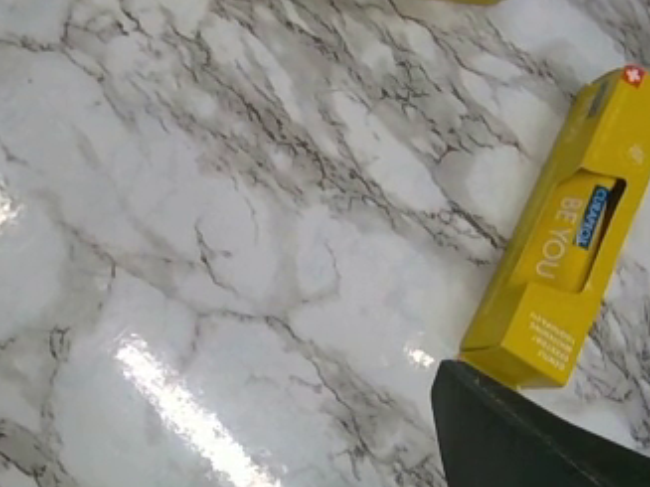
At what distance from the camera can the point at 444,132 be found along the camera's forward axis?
0.386 meters

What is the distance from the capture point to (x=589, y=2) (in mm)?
439

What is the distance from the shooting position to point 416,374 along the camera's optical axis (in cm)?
36.0

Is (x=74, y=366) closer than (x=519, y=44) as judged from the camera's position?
Yes

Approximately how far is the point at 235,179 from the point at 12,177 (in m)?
0.092

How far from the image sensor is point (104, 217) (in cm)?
30.8

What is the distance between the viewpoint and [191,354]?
315mm

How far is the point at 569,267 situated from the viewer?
1.213 feet

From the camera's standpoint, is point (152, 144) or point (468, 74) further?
point (468, 74)

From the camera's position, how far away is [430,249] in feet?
1.224

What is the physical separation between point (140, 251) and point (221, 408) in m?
0.073

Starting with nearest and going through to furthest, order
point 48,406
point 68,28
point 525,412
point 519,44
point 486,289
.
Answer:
point 525,412
point 48,406
point 68,28
point 486,289
point 519,44

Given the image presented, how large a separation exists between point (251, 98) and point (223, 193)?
0.045 meters

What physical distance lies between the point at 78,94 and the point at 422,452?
0.216m

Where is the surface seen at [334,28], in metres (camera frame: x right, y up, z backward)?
(0.004, 0.099, -0.368)

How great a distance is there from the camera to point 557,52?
42.5 cm

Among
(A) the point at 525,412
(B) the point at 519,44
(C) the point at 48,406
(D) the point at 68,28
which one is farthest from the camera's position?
(B) the point at 519,44

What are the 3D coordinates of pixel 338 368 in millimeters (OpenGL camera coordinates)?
(5, -55, -343)

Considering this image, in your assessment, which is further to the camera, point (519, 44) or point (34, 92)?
point (519, 44)

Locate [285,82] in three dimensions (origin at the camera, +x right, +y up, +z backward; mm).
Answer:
(-19, 72, -352)

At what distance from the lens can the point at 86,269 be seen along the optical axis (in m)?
0.301

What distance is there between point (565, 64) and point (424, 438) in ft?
0.688

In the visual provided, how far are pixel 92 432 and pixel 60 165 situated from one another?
106 mm
